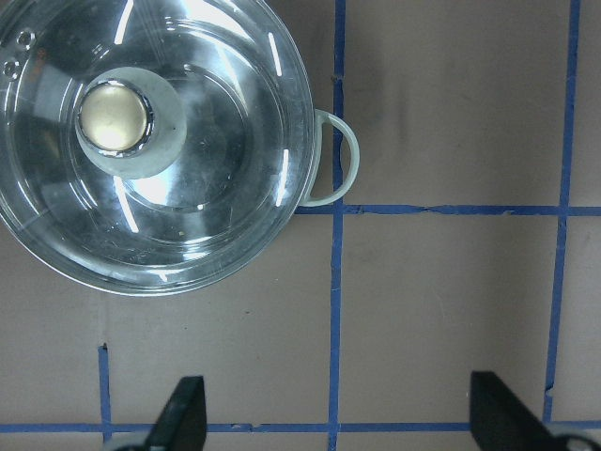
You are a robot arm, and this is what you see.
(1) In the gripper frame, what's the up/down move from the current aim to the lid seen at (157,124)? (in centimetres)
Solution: up 10.7 centimetres
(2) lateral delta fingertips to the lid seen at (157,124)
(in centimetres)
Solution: left 9.7 centimetres
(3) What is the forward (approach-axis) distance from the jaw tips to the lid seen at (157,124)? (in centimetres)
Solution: about 10.4 centimetres
